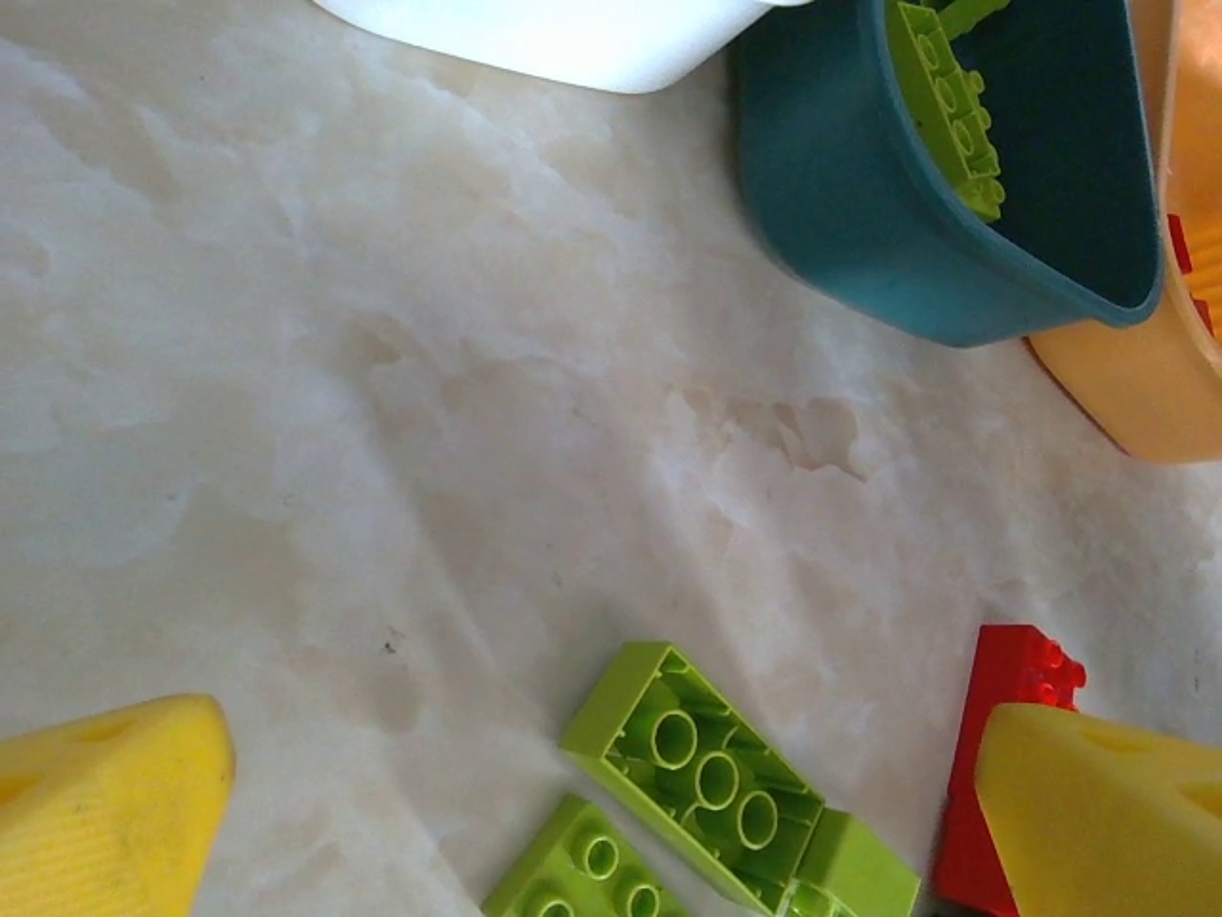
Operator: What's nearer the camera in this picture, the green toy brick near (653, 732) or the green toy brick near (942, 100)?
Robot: green toy brick near (653, 732)
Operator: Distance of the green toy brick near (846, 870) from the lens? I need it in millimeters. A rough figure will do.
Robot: 179
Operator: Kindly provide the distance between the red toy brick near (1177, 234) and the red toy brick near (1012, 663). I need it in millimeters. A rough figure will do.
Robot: 268
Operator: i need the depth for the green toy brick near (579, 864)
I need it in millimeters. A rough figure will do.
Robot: 163
